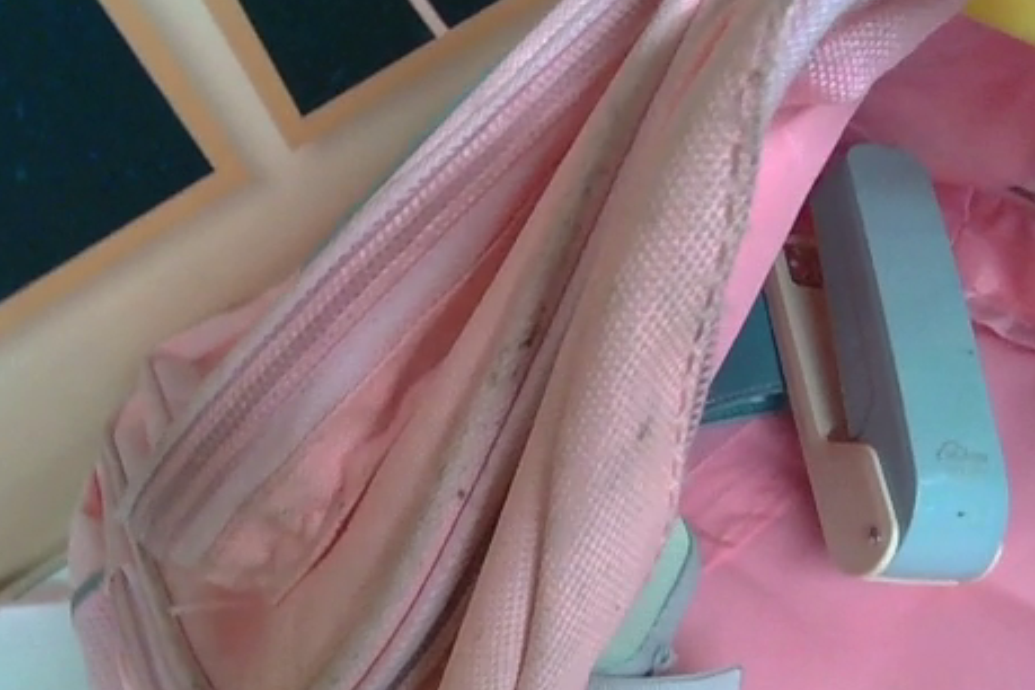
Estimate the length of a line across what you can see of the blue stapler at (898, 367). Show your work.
Physical span: about 6.1 cm
Endpoints: (789, 396), (974, 348)
Apparent span = sqrt((974 - 789)^2 + (396 - 348)^2) = 191 px
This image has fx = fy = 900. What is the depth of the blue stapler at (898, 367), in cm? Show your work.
Depth = focal length * physical span / apparent span = 900 * 6.1 / 191 = 28.7 cm
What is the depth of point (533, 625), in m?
0.111
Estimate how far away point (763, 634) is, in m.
0.286
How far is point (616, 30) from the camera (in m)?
0.115
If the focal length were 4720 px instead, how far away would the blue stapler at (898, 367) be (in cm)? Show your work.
Depth = focal length * physical span / apparent span = 4720 * 6.1 / 191 = 150.7 cm
